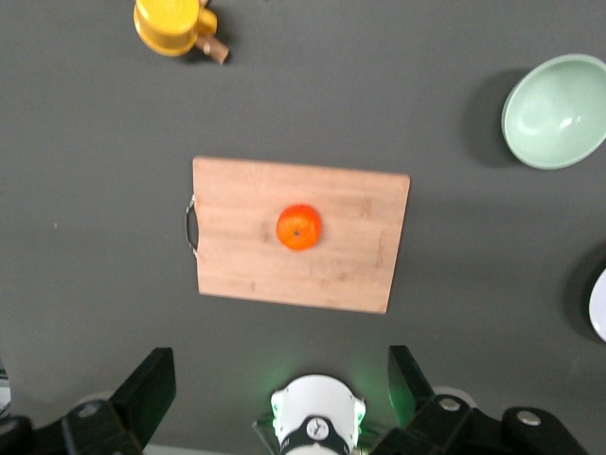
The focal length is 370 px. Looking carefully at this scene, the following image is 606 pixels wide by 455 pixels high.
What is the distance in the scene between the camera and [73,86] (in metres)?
0.546

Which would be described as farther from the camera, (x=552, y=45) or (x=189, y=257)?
(x=189, y=257)

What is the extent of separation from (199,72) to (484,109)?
409 mm

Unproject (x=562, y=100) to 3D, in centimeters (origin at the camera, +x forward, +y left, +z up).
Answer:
(48.9, -34.6, 17.7)

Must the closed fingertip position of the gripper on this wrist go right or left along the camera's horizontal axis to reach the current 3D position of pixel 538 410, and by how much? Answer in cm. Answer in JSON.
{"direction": "right", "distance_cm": 7.4}

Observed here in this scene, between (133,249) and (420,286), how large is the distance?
1.636 feet

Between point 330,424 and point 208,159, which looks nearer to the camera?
point 208,159

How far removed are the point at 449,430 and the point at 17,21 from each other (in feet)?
2.325

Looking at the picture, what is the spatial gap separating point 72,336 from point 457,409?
2.661 ft

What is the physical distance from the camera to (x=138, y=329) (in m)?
0.700

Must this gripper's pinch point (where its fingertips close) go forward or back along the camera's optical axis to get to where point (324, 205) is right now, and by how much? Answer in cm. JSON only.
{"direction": "forward", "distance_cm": 40.4}

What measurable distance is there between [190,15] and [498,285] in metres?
0.595

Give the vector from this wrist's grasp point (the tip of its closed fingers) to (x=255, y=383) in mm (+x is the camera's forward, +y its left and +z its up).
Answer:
(561, 90, -239)

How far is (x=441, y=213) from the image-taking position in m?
0.571

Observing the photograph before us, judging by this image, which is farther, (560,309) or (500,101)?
(560,309)

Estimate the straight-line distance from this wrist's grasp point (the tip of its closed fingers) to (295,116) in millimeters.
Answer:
439

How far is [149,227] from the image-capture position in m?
0.620

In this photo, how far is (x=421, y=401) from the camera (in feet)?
0.373

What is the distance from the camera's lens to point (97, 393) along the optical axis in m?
0.771

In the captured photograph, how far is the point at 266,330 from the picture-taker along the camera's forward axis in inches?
26.63

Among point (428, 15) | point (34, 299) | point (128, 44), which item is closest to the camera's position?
point (428, 15)

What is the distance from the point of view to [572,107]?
487 mm

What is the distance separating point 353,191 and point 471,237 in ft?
0.671

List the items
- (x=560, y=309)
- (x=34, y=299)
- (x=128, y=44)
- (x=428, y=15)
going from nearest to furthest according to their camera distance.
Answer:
1. (x=428, y=15)
2. (x=128, y=44)
3. (x=560, y=309)
4. (x=34, y=299)

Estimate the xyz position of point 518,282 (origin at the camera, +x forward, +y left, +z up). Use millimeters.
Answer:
(603, -352, -83)

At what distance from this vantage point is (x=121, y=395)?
0.380 feet

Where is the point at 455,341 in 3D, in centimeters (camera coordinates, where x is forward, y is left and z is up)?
(65.3, -26.9, -19.7)
